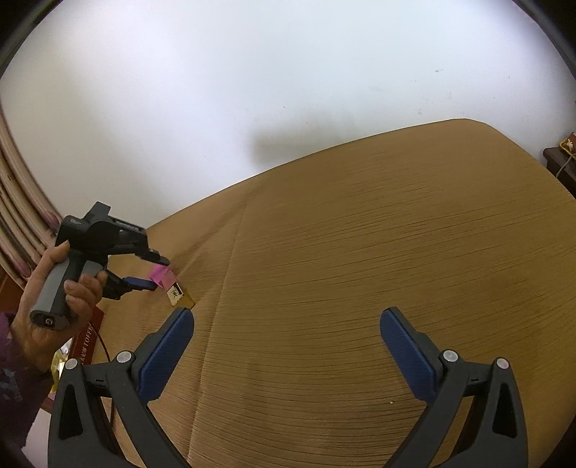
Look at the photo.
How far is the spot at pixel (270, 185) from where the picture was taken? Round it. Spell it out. thirty-eight centimetres
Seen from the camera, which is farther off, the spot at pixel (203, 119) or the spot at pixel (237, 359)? the spot at pixel (203, 119)
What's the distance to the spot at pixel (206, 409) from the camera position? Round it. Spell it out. fourteen centimetres
